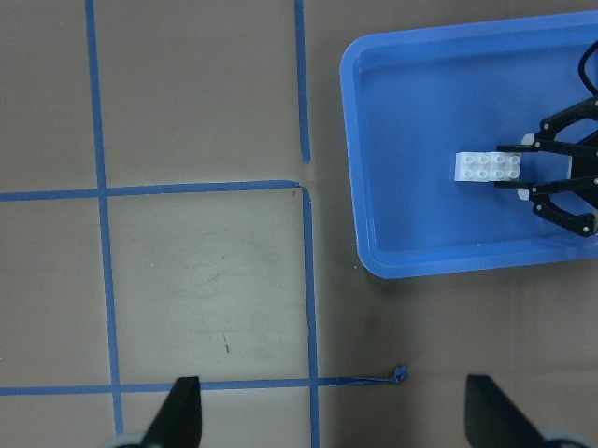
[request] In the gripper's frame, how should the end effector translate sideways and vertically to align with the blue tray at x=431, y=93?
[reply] Right: 0.137 meters; up: 0.173 meters.
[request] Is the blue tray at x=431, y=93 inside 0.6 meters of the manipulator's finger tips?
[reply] Yes.
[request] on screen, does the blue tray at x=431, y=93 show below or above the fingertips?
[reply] Above.
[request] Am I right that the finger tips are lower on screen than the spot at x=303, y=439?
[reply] No.
